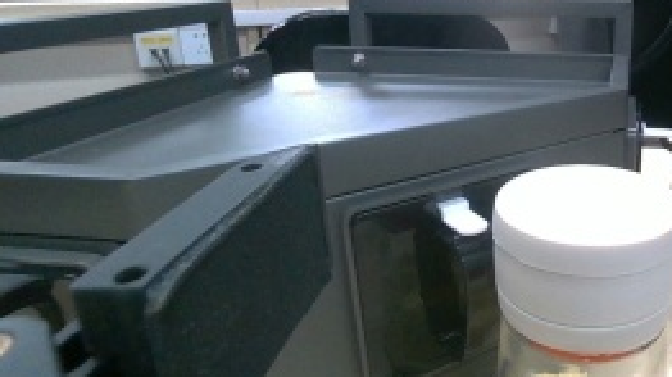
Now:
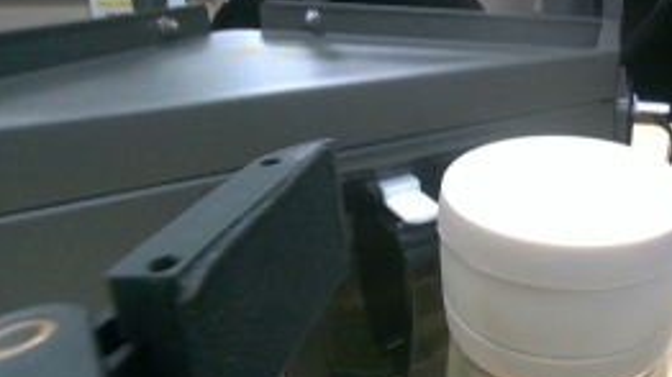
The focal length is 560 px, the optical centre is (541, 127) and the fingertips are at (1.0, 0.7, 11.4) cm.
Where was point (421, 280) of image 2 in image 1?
[474, 281]
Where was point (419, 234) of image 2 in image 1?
[471, 244]
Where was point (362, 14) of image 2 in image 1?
[403, 55]
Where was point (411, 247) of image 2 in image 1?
[465, 254]
